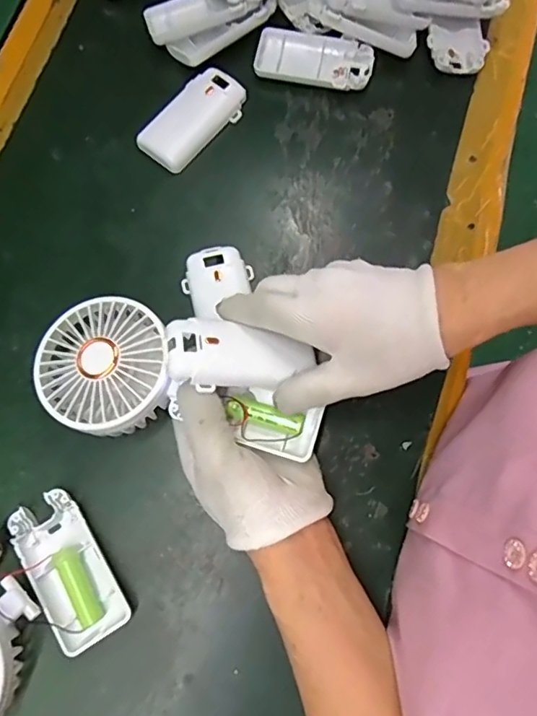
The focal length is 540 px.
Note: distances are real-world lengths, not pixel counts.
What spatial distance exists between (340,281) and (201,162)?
0.639 ft

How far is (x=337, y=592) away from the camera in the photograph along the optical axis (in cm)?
30.6

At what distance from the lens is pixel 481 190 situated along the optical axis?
426 mm

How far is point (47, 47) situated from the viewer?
1.476 ft

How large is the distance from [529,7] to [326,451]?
1.404 ft

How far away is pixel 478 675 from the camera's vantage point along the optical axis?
23.3 cm

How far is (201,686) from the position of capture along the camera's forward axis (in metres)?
0.330

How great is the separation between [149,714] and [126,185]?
0.367 meters

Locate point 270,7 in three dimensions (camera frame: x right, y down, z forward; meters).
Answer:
(0.001, -0.289, 0.441)

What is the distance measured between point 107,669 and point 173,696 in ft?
0.145

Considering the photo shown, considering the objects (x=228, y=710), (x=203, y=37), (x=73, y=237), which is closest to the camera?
(x=228, y=710)

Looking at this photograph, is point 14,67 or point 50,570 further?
point 14,67

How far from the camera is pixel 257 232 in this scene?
0.416 metres

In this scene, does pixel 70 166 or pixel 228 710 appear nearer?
pixel 228 710

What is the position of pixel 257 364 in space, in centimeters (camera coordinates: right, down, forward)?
(-0.7, 0.4, 32.5)

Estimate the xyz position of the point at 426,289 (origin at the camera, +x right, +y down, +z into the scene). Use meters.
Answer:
(0.088, -0.038, 0.299)

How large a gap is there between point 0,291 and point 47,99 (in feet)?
0.558

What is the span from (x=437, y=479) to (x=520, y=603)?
10.2 centimetres

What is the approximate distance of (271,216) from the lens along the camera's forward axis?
42.0 centimetres

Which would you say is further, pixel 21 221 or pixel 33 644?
pixel 21 221

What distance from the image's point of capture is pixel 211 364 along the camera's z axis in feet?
1.039

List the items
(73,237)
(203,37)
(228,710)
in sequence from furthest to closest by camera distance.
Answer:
(203,37) → (73,237) → (228,710)

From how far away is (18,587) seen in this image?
0.324 metres
